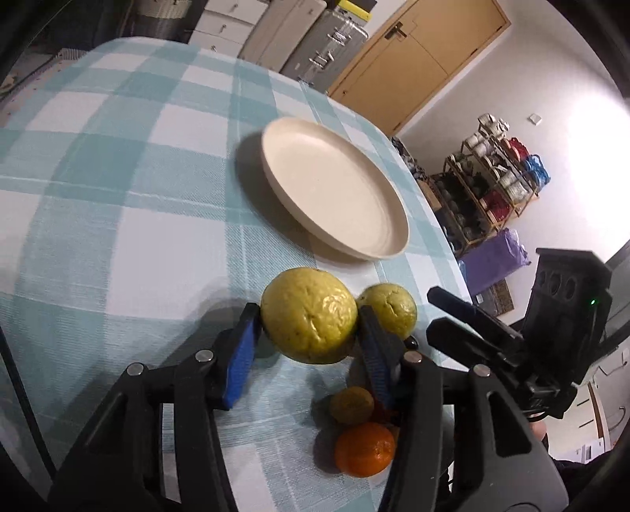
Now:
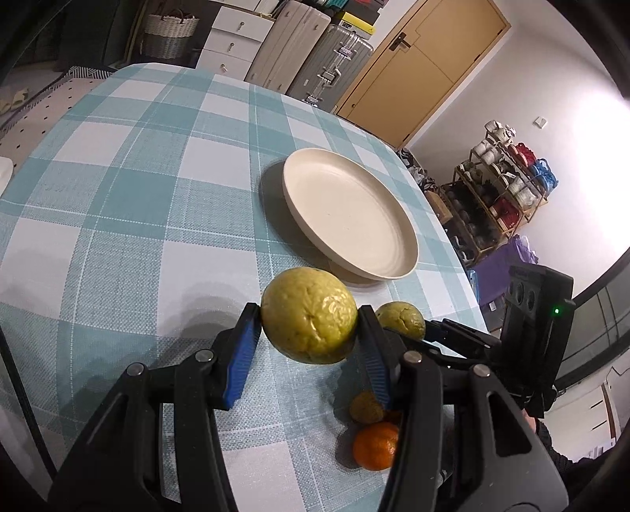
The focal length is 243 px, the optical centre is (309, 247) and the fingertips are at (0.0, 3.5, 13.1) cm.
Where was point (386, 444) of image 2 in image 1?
[371, 447]
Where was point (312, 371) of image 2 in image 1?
[295, 366]
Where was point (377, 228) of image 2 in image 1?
[364, 205]
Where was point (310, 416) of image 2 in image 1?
[283, 415]
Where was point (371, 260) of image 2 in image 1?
[358, 237]
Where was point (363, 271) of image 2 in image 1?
[348, 247]
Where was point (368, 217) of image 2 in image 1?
[354, 192]
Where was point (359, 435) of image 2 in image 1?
[342, 438]
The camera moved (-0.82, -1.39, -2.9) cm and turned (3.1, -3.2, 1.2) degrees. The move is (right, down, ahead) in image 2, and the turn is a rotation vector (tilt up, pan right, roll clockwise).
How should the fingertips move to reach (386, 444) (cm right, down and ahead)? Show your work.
Same point in image 1: (371, 447)
Lens distortion: too large to triangulate
Depth ≈ 13.8 cm
Right of the camera ≈ 6.1 cm
Down from the camera ≈ 15.8 cm
From the fingertips = (right, down, depth) − fingertips = (6.1, 15.8, 13.8) − (0.0, 3.5, 13.1) = (6.1, 12.3, 0.7) cm
Between the fingers? no
